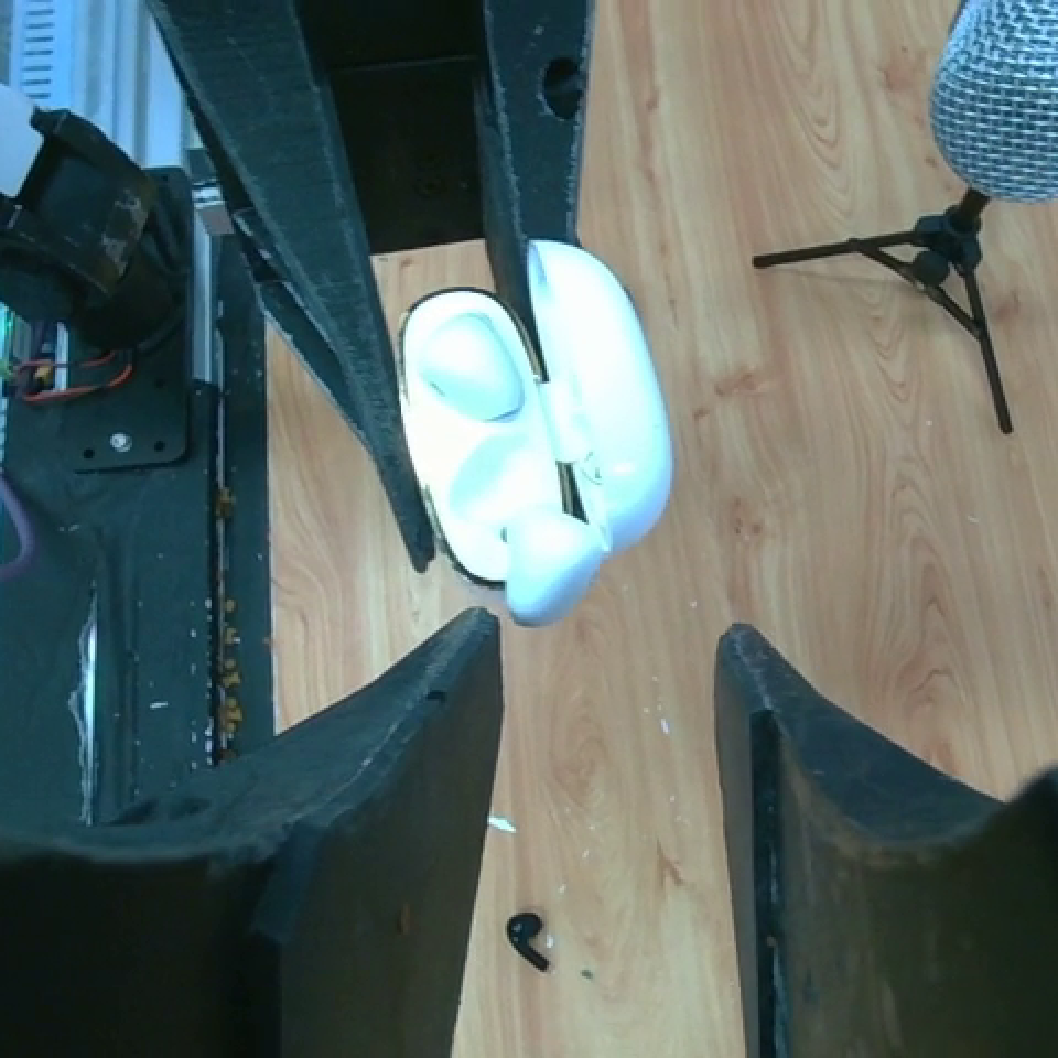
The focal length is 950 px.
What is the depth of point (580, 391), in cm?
14.5
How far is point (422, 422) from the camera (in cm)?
15.3
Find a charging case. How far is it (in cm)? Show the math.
Position in the image: (538, 428)
Edges: (418, 472), (659, 394)
Size in the image = √((659 − 418)² + (472 − 394)²) = 253 px
Real size ≈ 4.1 cm
Depth = focal length × real size / size in the image = 950 × 4.1 / 253 = 15.4 cm
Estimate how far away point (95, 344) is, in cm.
54.3
